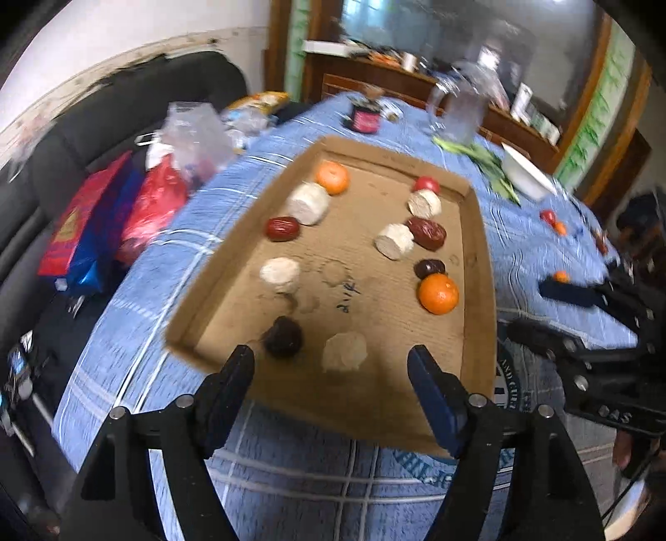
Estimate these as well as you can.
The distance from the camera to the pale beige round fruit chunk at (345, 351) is 14.1 centimeters.
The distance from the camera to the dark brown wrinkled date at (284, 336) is 15.4 centimeters.
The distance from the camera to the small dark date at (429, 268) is 20.5 centimeters.
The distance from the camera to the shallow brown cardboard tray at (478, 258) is 21.9 centimeters.
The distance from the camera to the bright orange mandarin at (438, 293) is 18.4 centimeters.
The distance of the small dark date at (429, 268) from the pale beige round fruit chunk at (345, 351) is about 11.1 centimeters.
